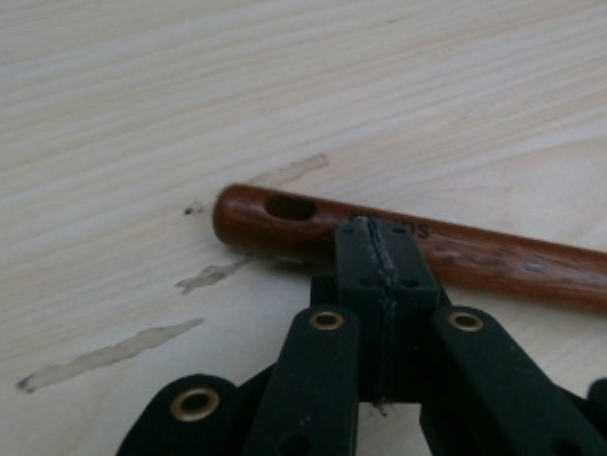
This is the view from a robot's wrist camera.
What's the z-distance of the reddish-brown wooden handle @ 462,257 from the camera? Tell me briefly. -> About 91 mm from the camera.
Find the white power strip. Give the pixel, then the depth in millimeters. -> No white power strip in view, so I can't say.
